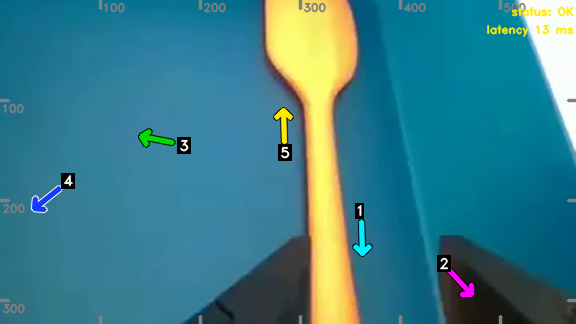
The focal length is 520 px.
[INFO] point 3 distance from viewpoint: 6.9 in
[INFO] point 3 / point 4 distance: 1.5 in
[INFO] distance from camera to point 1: 6.9 in
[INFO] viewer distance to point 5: 7.7 in
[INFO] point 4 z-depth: 6.1 in
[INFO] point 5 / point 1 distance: 2.4 in
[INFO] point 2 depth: 3.3 in
